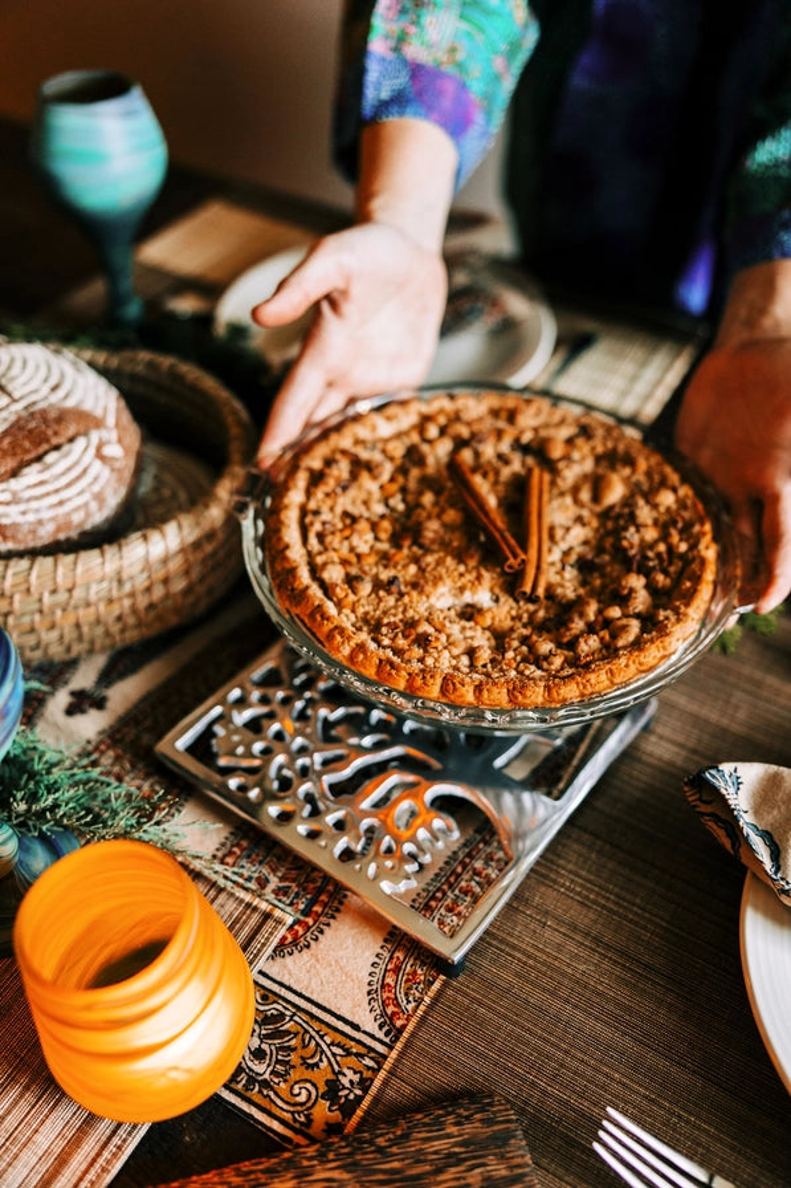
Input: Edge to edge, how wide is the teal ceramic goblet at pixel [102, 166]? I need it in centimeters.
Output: 8.2 cm.
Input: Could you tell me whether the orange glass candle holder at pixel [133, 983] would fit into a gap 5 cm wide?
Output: No.
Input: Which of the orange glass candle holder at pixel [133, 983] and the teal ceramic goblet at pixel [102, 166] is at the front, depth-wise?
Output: The orange glass candle holder.
